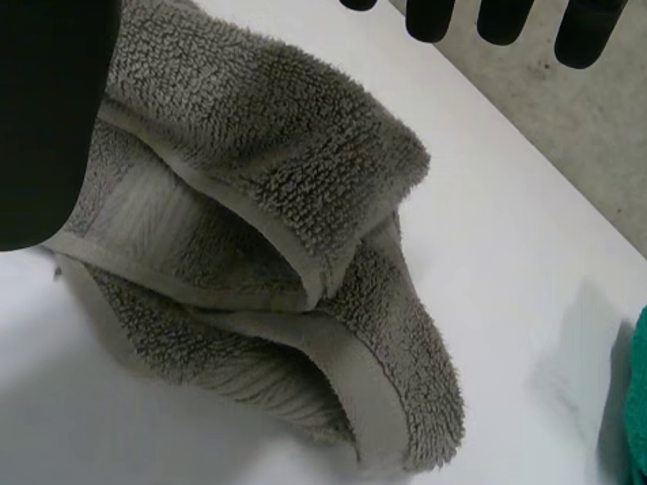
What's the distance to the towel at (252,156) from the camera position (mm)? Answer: 185 millimetres
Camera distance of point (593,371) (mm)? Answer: 372 millimetres
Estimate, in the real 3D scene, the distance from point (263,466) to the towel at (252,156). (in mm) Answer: 109 millimetres
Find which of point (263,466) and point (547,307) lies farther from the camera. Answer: point (547,307)
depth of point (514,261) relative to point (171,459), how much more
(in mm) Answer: 232 millimetres
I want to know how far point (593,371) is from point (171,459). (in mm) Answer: 307 millimetres
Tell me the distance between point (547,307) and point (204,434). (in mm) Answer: 289 millimetres
